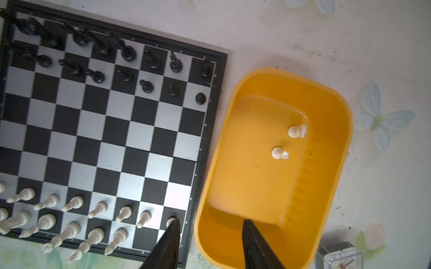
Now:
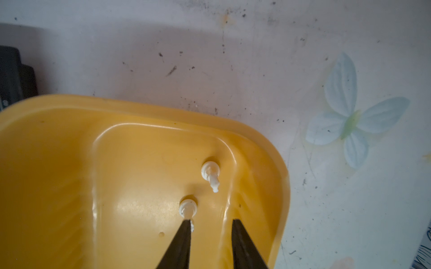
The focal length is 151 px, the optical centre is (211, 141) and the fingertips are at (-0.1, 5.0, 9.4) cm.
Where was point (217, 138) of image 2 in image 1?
[301, 113]
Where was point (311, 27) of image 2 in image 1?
[354, 65]
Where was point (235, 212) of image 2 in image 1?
[306, 160]
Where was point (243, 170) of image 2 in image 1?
[314, 133]
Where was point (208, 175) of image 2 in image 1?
[292, 133]
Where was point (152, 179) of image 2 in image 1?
[259, 131]
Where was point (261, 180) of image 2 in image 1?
[331, 127]
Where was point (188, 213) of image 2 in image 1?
[277, 155]
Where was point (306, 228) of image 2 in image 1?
[348, 190]
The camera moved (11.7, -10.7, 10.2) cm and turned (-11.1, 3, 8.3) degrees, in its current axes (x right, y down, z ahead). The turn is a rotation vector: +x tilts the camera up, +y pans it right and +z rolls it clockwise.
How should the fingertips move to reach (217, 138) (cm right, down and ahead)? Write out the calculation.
Match in image 1: (301, 113)
Lens distortion: small
Corrected for the turn = (301, 113) rotated by (11.1, -3, -8.3) degrees = (289, 70)
Disparity in x = 289 - 217 = 72 px
Pixels from centre = 289 - 211 = 78 px
Depth = (focal length × move right - pixels from centre × move ahead) / disparity = (151 × 11.7 - 78 × 10.2) / 72 = (1766.7 - 795.6) / 72 = 971.1 / 72 = 13.5 cm
Right of the camera = (x - centre x) × depth / focal length = (217 - 211) × 13.5 / 151 = 0.5 cm
Down from the camera = (y - centre y) × depth / focal length = (138 - 141) × 13.5 / 151 = -0.3 cm
Offset = (right, down, depth) - fingertips = (0.5, -0.3, 13.5) - (-0.1, 5.0, 9.4) = (0.6, -5.3, 4.1) cm
If I closed now, would that point be between the fingertips? no
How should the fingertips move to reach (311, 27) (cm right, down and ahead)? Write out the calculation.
Match in image 1: (354, 65)
Lens distortion: small
Corrected for the turn = (354, 65) rotated by (11.1, -3, -8.3) degrees = (343, 6)
Disparity in x = 343 - 311 = 32 px
Pixels from centre = 343 - 211 = 132 px
Depth = (focal length × move right - pixels from centre × move ahead) / disparity = (151 × 11.7 - 132 × 10.2) / 32 = (1766.7 - 1346.4) / 32 = 420.3 / 32 = 13.1 cm
Right of the camera ≈ 8.8 cm
Down from the camera ≈ -9.4 cm
Offset = (right, down, depth) - fingertips = (8.8, -9.4, 13.1) - (-0.1, 5.0, 9.4) = (8.9, -14.4, 3.7) cm
If I closed now, would that point be between the fingertips? no
